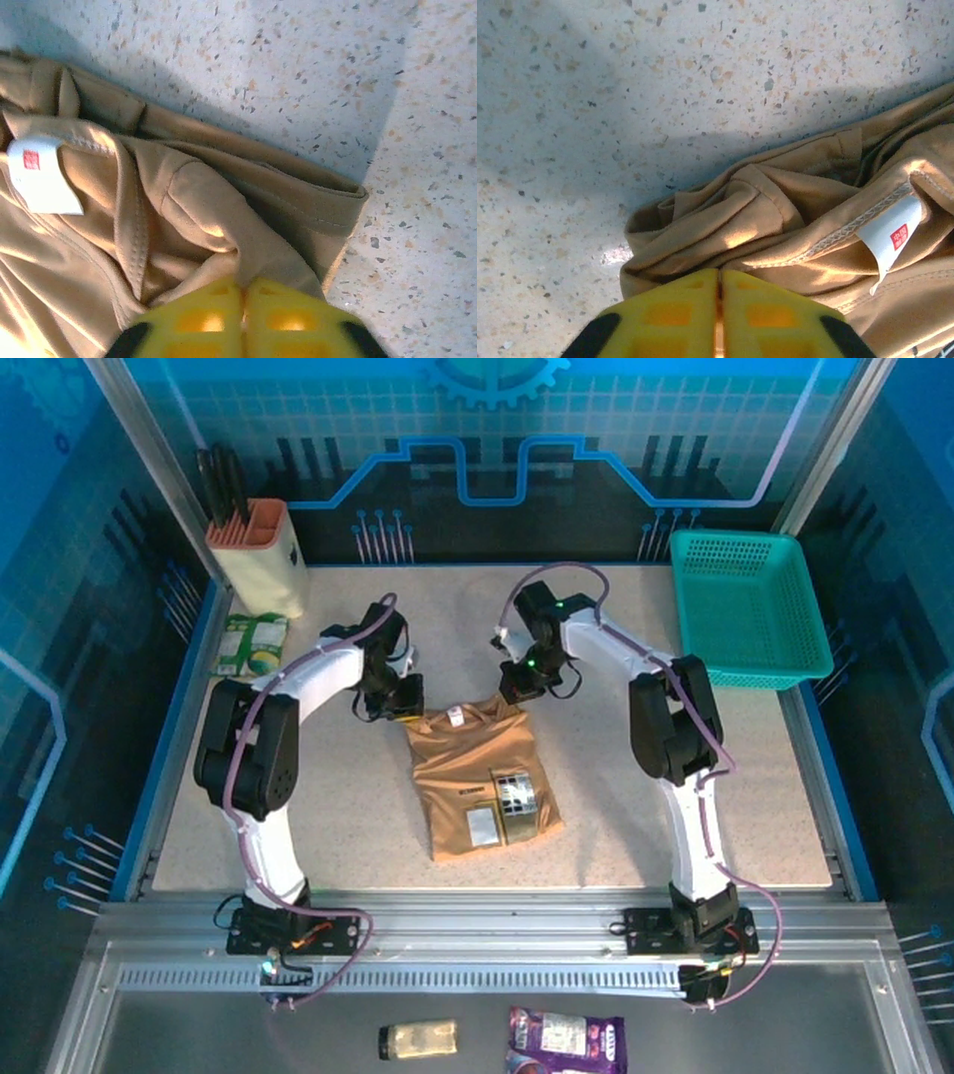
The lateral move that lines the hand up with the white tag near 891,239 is 60 mm right.
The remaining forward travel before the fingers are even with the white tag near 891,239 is 14 mm.
